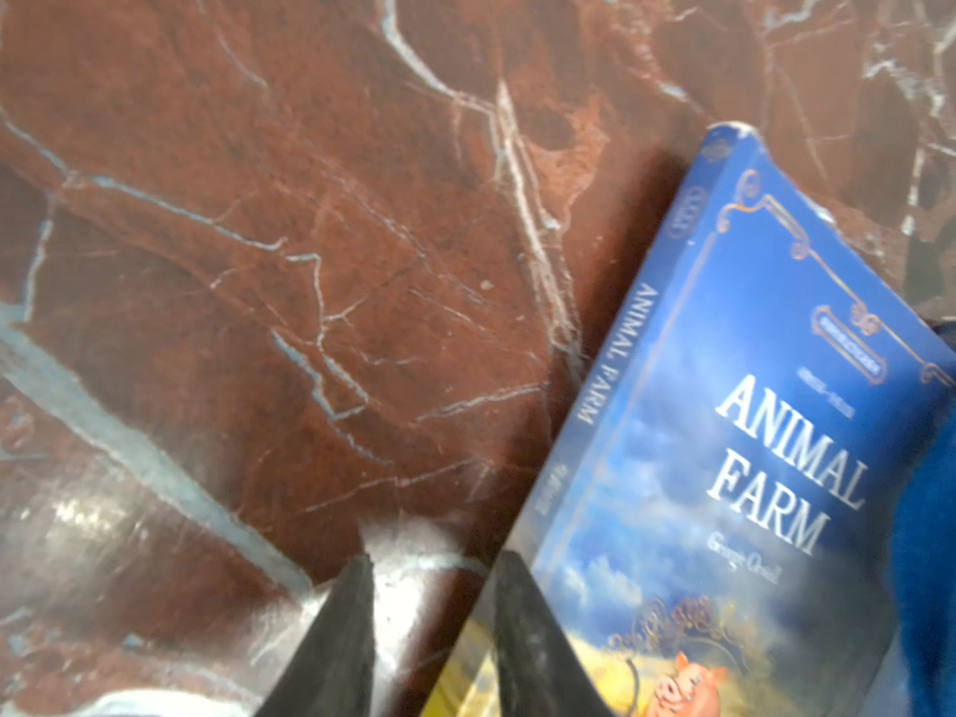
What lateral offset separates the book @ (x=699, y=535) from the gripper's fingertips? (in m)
Right: 0.072 meters.
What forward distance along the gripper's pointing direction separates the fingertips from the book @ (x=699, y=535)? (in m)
0.018 meters.
